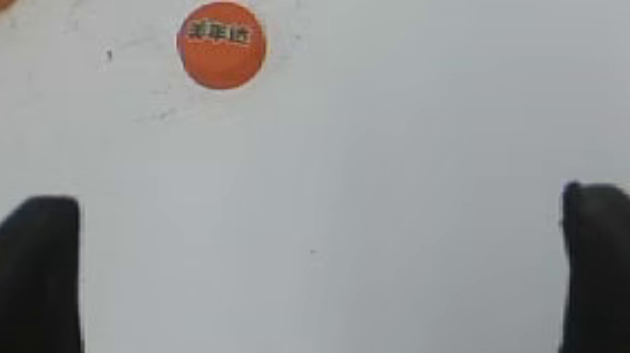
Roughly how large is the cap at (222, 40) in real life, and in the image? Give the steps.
True span ~ 3.1 cm
Opposite edges: (222, 1), (222, 90)
Span in pixels = 90 - 1 = 89 px
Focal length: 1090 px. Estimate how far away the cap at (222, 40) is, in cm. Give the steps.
Depth = focal length * true span / span in pixels = 1090 * 3.1 / 89 = 38.0 cm
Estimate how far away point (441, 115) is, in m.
0.358
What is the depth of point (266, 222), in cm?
34.3
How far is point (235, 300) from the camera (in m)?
0.330
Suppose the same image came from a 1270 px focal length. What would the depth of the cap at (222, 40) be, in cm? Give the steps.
Depth = focal length * true span / span in pixels = 1270 * 3.1 / 89 = 44.2 cm
